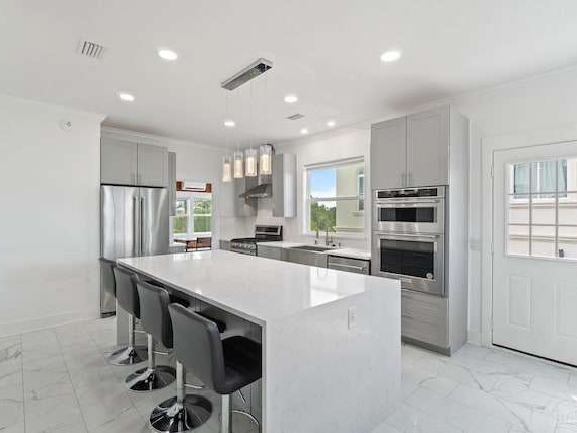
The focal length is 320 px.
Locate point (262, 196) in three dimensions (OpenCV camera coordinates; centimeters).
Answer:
(-48, -36, 568)

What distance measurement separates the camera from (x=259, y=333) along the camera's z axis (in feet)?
6.68

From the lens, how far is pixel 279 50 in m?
2.52

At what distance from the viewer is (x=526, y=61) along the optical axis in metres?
2.72

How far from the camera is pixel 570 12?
207 centimetres

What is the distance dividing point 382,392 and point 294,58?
8.51 feet

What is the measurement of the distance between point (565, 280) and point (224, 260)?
3158mm

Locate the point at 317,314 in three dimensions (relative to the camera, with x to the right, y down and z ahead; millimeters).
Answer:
(151, 508, 1645)

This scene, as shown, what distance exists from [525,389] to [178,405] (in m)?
2.63

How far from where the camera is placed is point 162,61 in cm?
269

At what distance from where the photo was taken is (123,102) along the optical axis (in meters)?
3.68

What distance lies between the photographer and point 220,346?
56.6 inches

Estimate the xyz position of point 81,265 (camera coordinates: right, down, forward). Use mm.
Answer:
(-2637, 620, 4000)

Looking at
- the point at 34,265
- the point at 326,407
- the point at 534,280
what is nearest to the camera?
the point at 326,407

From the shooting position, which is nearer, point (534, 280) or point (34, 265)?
point (534, 280)

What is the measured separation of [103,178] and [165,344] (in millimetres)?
3135

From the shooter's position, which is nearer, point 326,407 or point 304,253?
point 326,407

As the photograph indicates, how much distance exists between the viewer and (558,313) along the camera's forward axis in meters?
2.95

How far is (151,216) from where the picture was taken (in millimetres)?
4508

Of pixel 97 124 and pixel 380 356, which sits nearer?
pixel 380 356

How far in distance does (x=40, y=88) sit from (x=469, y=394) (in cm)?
486

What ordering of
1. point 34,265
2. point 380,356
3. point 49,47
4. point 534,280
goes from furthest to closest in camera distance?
point 34,265
point 534,280
point 49,47
point 380,356

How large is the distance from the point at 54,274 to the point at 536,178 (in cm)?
537
